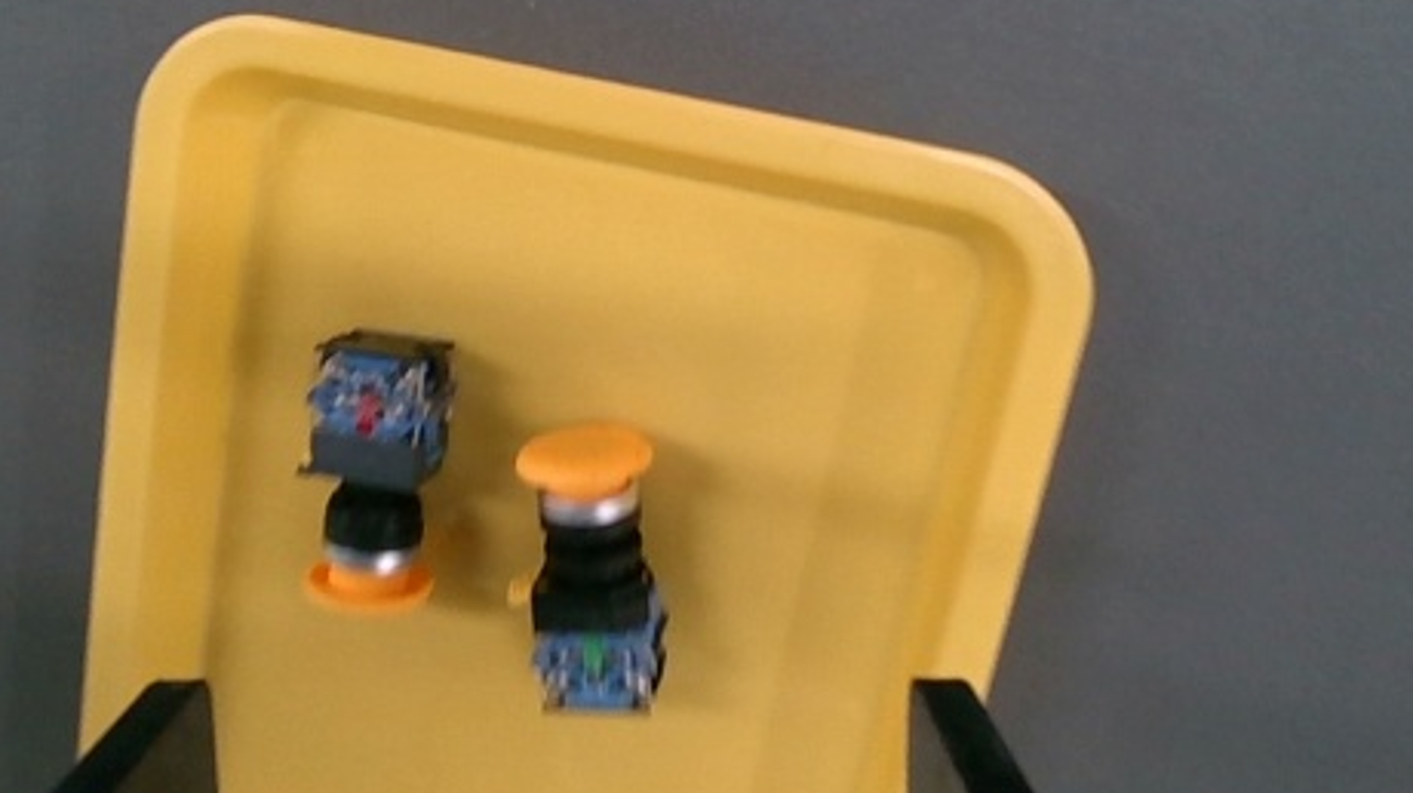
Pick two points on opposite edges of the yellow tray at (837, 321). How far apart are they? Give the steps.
Real size: about 26.4 cm
Edge pixels: (103, 500), (987, 670)
Size in pixels = sqrt((987 - 103)^2 + (670 - 500)^2) = 900 px
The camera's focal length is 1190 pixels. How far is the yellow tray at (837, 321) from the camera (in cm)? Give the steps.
Distance from the camera = focal length * real size / size in pixels = 1190 * 26.4 / 900 = 34.9 cm
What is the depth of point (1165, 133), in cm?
31.6
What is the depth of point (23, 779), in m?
0.425
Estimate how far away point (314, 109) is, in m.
0.358
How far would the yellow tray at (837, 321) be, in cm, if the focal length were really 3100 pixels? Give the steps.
Distance from the camera = focal length * real size / size in pixels = 3100 * 26.4 / 900 = 90.9 cm
